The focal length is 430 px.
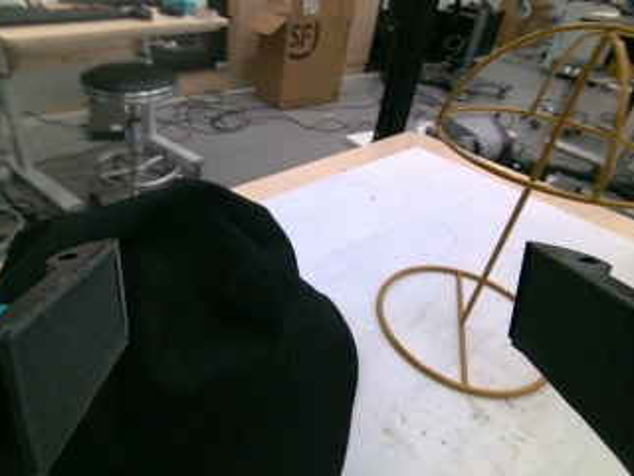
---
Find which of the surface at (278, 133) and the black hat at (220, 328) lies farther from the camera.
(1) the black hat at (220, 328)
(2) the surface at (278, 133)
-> 2
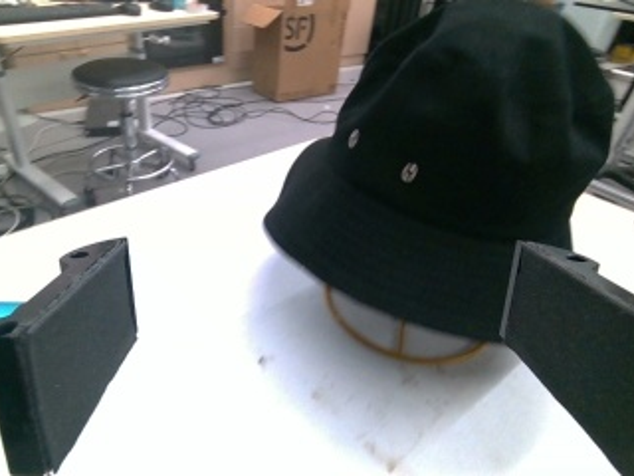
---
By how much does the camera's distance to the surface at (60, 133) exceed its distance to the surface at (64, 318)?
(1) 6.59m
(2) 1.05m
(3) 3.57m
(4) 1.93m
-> 4
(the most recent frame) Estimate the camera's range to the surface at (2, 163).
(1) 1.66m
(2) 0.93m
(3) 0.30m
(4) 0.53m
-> 1
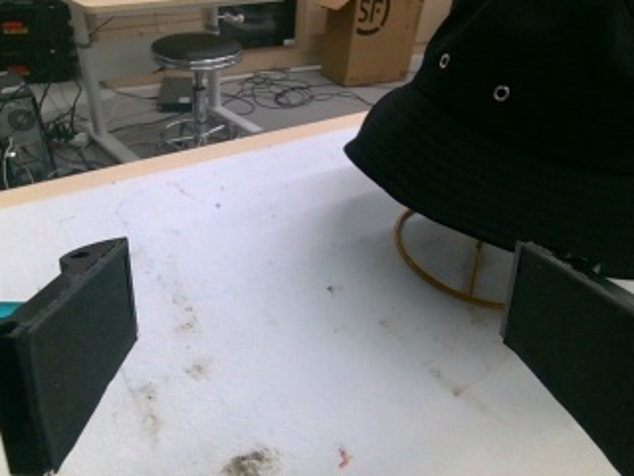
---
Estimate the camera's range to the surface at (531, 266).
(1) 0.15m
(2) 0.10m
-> 2
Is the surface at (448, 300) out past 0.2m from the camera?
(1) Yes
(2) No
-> 1
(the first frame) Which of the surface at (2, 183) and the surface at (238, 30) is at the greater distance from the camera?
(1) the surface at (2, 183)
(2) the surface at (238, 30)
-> 2
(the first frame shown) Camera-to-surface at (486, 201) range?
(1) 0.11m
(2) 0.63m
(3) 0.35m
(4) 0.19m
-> 2
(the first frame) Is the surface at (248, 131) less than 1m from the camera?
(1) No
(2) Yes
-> 1
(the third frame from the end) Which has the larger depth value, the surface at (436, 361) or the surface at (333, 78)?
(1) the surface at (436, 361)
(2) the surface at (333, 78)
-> 2
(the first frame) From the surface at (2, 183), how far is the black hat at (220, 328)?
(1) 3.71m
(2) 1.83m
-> 2
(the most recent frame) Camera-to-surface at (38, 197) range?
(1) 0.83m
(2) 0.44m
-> 2
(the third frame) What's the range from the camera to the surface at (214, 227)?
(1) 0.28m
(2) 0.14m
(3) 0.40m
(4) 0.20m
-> 3
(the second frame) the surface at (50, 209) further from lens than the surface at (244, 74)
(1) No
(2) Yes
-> 1
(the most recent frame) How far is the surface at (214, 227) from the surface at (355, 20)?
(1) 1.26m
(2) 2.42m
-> 2
